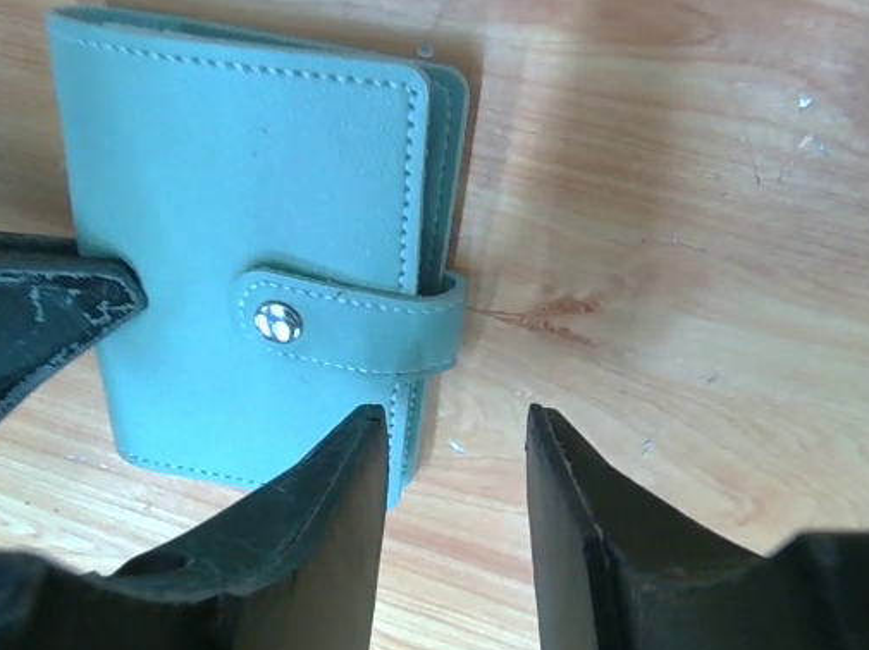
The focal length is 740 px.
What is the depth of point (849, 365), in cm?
15.2
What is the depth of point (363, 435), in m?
0.125
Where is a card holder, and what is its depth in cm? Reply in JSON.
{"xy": [262, 148], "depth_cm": 13.6}
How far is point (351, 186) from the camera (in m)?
0.135
